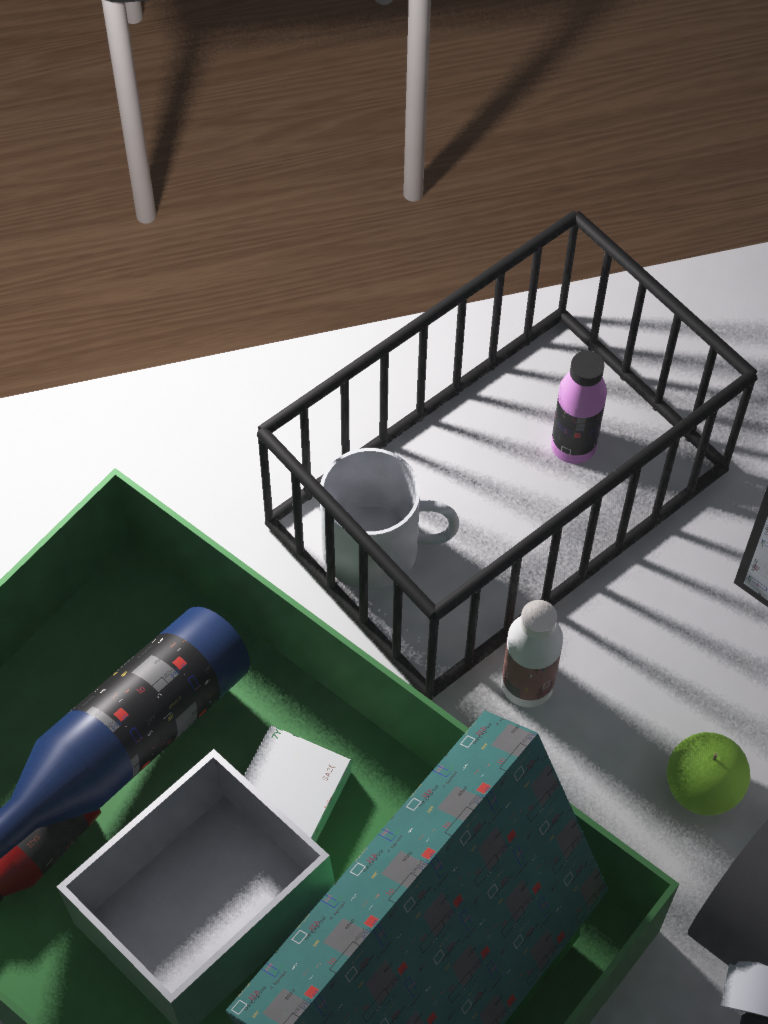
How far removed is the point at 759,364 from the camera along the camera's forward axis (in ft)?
6.306

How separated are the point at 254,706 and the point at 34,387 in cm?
102.0

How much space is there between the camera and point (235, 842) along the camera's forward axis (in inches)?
64.33

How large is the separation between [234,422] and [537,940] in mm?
615

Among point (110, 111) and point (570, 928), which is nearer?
point (570, 928)

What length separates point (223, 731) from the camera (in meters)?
1.721

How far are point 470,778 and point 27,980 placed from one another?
0.437 m

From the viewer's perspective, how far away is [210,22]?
2.956 m

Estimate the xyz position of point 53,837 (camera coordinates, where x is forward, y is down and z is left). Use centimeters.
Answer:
(162.4, 26.9, 27.4)

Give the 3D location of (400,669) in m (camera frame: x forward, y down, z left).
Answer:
(1.744, 0.140, -0.015)

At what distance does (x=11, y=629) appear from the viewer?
1.723 meters

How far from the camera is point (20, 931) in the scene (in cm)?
163.0

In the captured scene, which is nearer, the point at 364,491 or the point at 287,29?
the point at 364,491

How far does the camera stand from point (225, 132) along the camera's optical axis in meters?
2.850

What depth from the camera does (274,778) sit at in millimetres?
1670

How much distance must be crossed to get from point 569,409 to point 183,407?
0.377 m

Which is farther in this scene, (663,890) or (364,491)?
(364,491)
